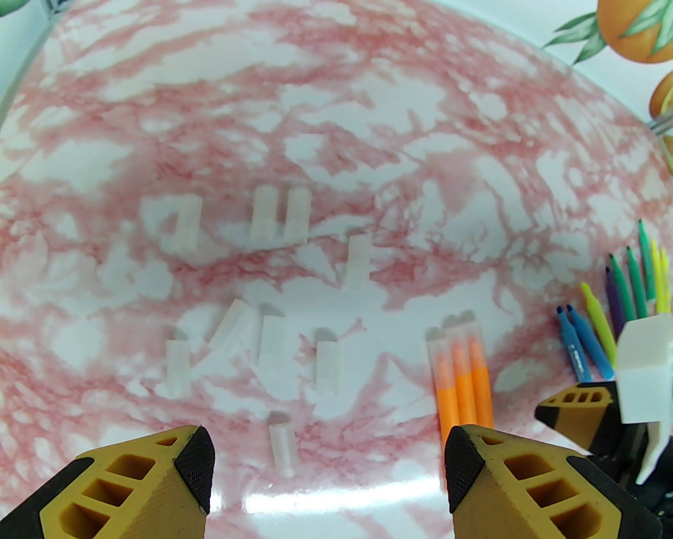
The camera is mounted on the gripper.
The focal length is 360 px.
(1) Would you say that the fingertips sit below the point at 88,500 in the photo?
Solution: no
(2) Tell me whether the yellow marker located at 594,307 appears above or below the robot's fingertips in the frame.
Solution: above
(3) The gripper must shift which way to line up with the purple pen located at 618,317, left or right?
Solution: right
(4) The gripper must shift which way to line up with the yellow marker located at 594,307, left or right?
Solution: right
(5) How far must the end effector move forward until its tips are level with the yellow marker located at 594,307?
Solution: 16.2 cm
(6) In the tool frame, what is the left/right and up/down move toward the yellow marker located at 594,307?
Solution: right by 28.7 cm and down by 7.9 cm
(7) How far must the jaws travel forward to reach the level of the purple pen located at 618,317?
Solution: 16.4 cm
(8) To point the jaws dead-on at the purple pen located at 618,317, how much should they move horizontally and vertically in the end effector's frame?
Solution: right by 34.6 cm and down by 9.9 cm
